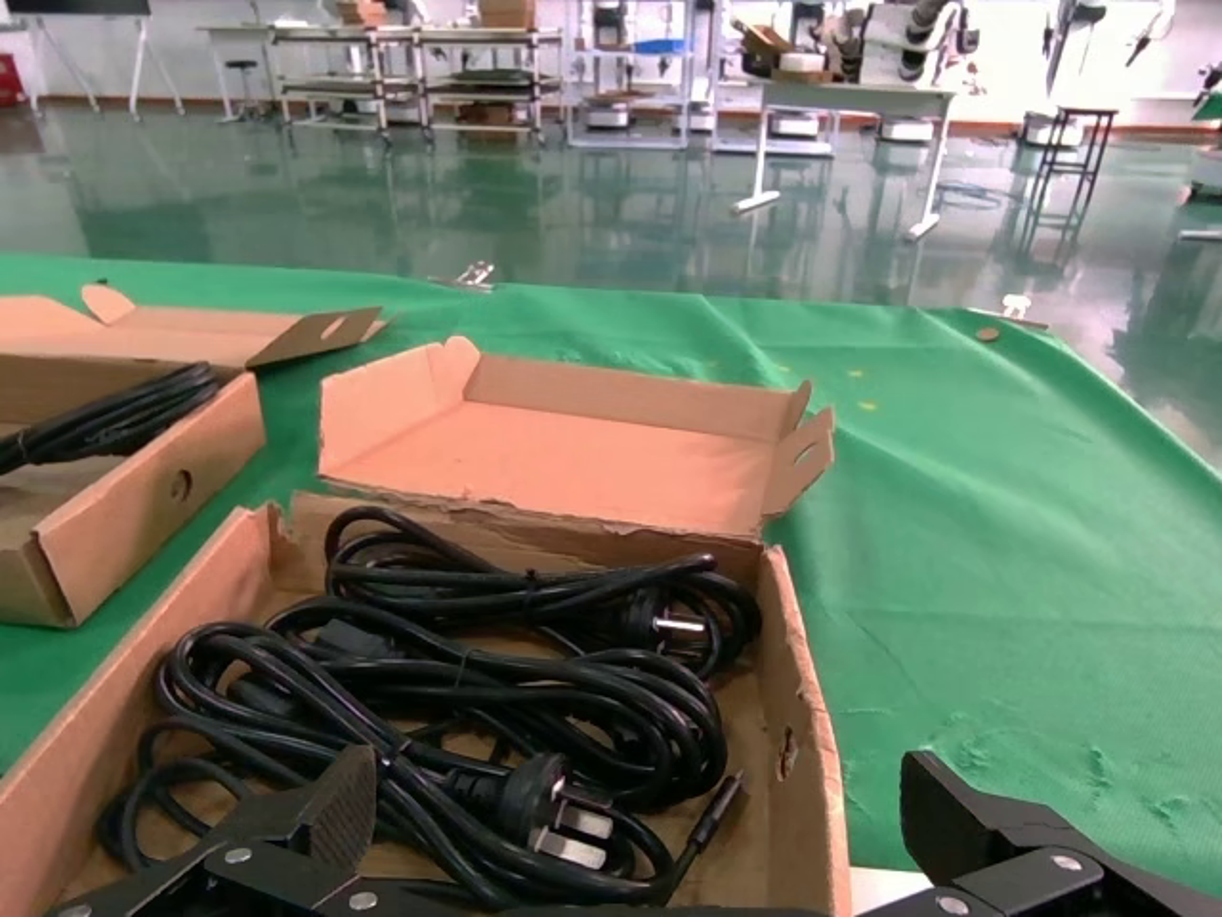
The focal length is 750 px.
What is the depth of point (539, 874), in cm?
22.3
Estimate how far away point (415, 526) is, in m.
0.349
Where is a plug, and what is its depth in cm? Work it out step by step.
Location: (531, 807)
Endpoints: (451, 772), (611, 823)
Apparent span = sqrt((611 - 451)**2 + (823 - 772)**2) = 168 px
Physical span ~ 5.6 cm
Depth = focal length * physical span / apparent span = 750 * 5.6 / 168 = 25.0 cm
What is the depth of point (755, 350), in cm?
61.0
